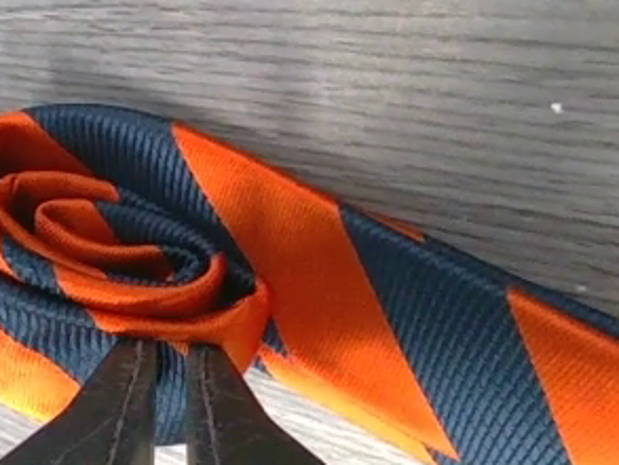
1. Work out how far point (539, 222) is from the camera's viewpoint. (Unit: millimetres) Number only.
127
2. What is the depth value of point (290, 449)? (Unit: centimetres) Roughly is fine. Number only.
10
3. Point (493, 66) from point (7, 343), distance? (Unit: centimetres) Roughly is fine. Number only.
8
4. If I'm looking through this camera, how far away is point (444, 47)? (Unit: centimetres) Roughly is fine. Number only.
12
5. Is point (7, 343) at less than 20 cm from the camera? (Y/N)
Y
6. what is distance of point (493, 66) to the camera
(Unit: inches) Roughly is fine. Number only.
5
